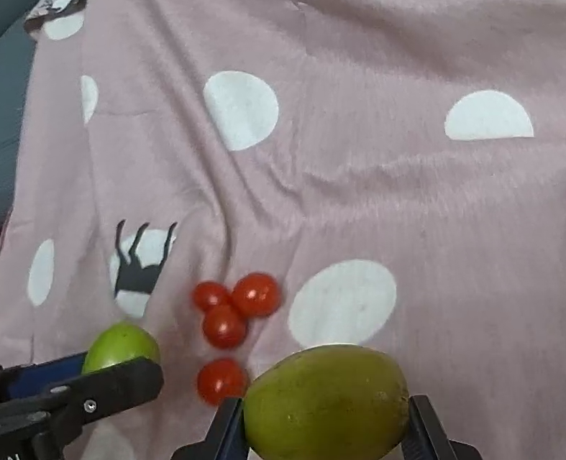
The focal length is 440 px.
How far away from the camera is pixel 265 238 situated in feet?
1.12

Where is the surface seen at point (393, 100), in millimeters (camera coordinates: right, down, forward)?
(85, -104, 332)

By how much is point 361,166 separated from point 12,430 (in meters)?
0.27

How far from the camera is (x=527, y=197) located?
0.24m

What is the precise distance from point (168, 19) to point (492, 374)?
14.90 inches

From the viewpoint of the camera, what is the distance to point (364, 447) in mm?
95

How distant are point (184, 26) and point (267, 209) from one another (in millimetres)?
187

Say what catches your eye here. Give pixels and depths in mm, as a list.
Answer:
- olive-green fruit [326, 408]: 97 mm
- pink spotted cloth [400, 38]: 315 mm

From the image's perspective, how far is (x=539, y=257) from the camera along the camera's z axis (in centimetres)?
21.5

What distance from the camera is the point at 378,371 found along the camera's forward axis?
0.333ft

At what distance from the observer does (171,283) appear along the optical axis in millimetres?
293

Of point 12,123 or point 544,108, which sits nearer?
point 544,108

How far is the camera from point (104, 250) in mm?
357

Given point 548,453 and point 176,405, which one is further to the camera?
point 176,405

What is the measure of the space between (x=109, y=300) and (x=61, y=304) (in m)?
0.05

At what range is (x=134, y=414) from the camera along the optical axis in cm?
23.2

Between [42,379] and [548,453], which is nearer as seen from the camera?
[548,453]

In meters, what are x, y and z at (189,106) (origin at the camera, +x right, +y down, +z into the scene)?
(-0.081, -0.107, 0.365)
